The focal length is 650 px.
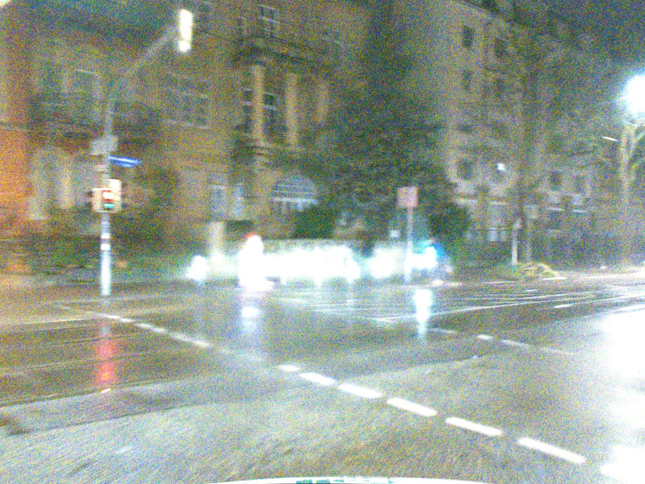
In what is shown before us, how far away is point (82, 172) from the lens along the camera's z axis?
85.4 ft

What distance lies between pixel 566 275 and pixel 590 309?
17.6 meters

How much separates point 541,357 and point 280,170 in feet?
74.5

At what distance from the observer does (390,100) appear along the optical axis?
96.8 feet

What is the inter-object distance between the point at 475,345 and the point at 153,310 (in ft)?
23.9

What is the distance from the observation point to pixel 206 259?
922 inches

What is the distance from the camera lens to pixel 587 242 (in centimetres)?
4234

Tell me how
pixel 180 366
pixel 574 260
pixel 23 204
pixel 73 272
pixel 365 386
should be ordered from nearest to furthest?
pixel 365 386 → pixel 180 366 → pixel 73 272 → pixel 23 204 → pixel 574 260

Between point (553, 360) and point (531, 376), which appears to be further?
point (553, 360)

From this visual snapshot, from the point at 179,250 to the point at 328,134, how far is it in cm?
1452

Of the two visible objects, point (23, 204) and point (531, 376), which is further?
point (23, 204)

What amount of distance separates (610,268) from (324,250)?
709 inches

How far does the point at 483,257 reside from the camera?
4038cm

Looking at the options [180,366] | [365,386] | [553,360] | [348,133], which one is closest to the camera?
[365,386]

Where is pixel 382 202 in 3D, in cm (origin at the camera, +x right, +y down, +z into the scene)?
(254, -159, 2754)

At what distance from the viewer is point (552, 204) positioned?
2004 inches

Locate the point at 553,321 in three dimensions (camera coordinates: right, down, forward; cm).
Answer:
(425, 139, 1204)

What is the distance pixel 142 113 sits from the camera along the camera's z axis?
25464 millimetres

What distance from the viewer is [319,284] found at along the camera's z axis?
22.4 meters

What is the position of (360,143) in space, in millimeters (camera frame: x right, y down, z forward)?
(1681, -4151, 28918)

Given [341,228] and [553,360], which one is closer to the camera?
[553,360]

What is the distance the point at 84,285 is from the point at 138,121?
797 cm

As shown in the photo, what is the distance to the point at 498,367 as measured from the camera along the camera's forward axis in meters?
7.87
